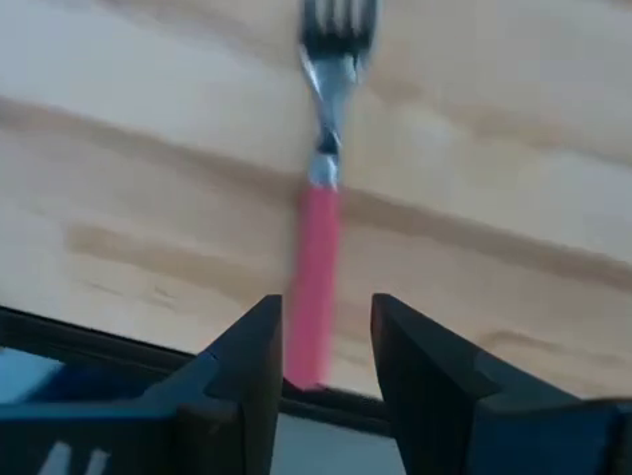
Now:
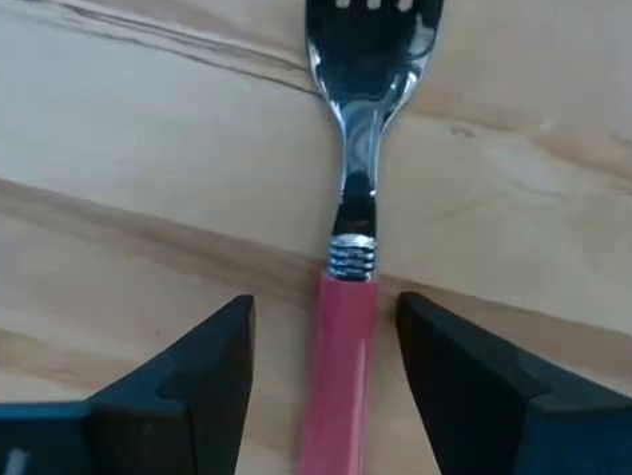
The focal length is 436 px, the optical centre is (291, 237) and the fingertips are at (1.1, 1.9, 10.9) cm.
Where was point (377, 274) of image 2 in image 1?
[341, 189]
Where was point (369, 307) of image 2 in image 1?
[336, 214]
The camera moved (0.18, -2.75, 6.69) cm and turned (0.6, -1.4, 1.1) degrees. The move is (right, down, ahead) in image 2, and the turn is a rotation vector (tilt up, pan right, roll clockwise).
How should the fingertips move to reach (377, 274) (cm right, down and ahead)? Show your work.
In image 1: (341, 189)
Lens distortion: small
Corrected for the turn = (341, 189) rotated by (-0.6, 1.4, -1.1) degrees = (351, 192)
Disparity in y = 192 - 274 = -82 px
Pixels from centre = 192 - 237 = -45 px
Depth = (focal length × move down - pixels from centre × move ahead) / disparity = (436 × (-2.75) - (-45) × 6.69) / (-82) = (-1199 - (-301.05)) / (-82) = -897.95 / (-82) = 11.0 cm
Right of the camera = (x - centre x) × depth / focal length = (377 - 291) × 11.0 / 436 = 2.2 cm
Down from the camera = (y - centre y) × depth / focal length = (274 - 237) × 11.0 / 436 = 0.9 cm
From the fingertips = (right, down, depth) - fingertips = (2.2, 0.9, 11.0) - (1.1, 1.9, 10.9) = (1.1, -1.0, 0.1) cm
Is that point where the fingertips would close? yes
